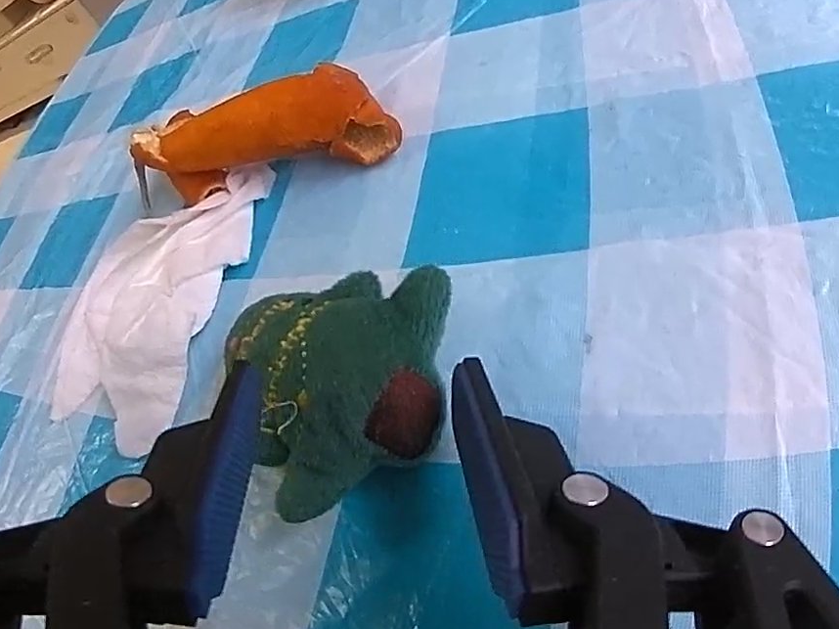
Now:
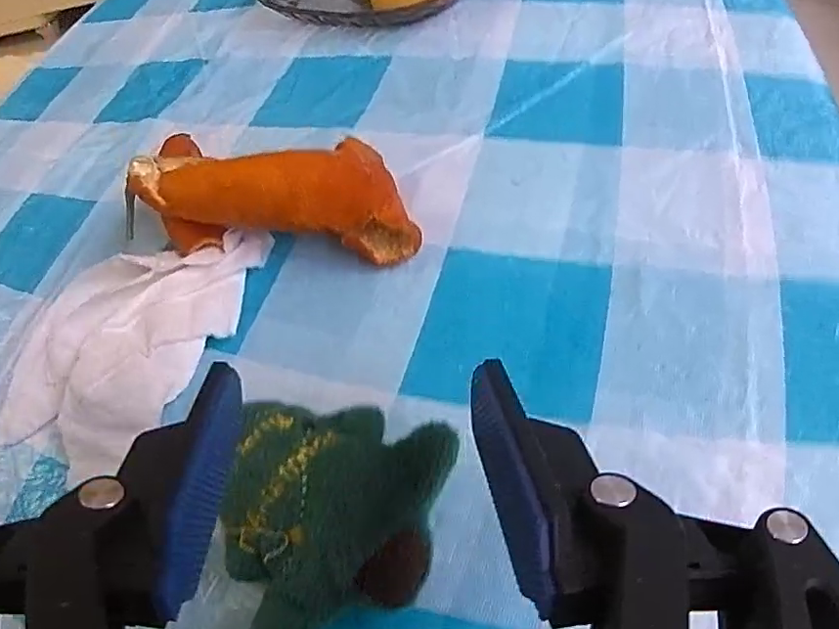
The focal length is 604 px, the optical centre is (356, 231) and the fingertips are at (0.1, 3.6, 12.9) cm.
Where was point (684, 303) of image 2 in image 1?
[663, 120]
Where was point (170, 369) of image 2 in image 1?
[192, 301]
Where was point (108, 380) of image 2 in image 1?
[138, 326]
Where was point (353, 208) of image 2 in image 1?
[330, 115]
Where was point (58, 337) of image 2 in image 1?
[94, 307]
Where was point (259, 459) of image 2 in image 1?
[264, 341]
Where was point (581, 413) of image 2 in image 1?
[577, 239]
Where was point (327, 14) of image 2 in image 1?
out of view
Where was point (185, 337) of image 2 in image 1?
[202, 271]
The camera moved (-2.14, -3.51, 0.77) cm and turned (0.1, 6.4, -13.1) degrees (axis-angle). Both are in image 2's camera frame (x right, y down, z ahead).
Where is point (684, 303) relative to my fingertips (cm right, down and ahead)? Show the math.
Match in image 1: (663, 120)
Lens distortion: too large to triangulate
Depth by eye ≈ 16.2 cm
Right of the camera ≈ 9.9 cm
Down from the camera ≈ 2.2 cm
From the fingertips = (right, down, depth) − fingertips = (9.9, 2.2, 16.2) − (0.1, 3.6, 12.9) = (9.8, -1.4, 3.3) cm
Would closing now pinch that exact spot? no
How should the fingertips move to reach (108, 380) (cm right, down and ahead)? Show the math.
Match in image 1: (138, 326)
Lens distortion: too large to triangulate
Depth by eye ≈ 17.9 cm
Right of the camera ≈ -8.0 cm
Down from the camera ≈ 4.8 cm
From the fingertips = (right, down, depth) − fingertips = (-8.0, 4.8, 17.9) − (0.1, 3.6, 12.9) = (-8.1, 1.2, 5.0) cm
Would closing now pinch that exact spot? no
